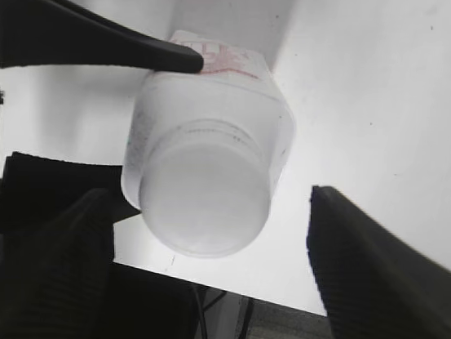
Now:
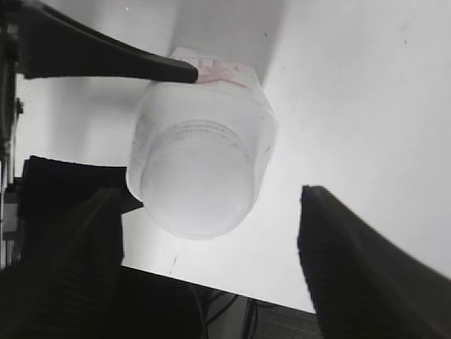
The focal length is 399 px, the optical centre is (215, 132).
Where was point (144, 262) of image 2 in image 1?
[138, 260]
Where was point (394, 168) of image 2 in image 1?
[411, 165]
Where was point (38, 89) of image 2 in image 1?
[21, 76]
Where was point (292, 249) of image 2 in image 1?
[301, 249]
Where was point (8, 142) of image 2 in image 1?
out of view
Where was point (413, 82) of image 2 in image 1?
[437, 72]
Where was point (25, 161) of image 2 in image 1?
[7, 158]
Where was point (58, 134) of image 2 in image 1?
[46, 124]
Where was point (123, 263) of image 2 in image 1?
[115, 260]
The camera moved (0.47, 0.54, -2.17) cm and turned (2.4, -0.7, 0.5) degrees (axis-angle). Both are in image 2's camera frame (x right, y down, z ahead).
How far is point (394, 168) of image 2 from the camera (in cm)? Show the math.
Match in image 1: (411, 165)
Lens distortion: small
Without the rotation = (411, 165) rotated by (-2.4, 0.7, -0.5) degrees = (418, 180)
Disparity in x = 418 - 394 = 24 px
Pixels from centre = 418 - 215 = 203 px
Depth = (focal length · move right - pixels from centre · move ahead) / disparity = (399 · 0.47 - 203 · (-2.17)) / 24 = (187.53 - (-440.51)) / 24 = 628.04 / 24 = 26.2 cm
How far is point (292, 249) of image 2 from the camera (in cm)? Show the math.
Match in image 1: (301, 249)
Lens distortion: small
Without the rotation = (301, 249) rotated by (-2.4, 0.7, -0.5) degrees = (308, 267)
Disparity in y = 267 - 249 = 18 px
Pixels from centre = 267 - 132 = 135 px
Depth = (focal length · move down - pixels from centre · move ahead) / disparity = (399 · 0.54 - 135 · (-2.17)) / 18 = (215.46 - (-292.95)) / 18 = 508.41 / 18 = 28.2 cm
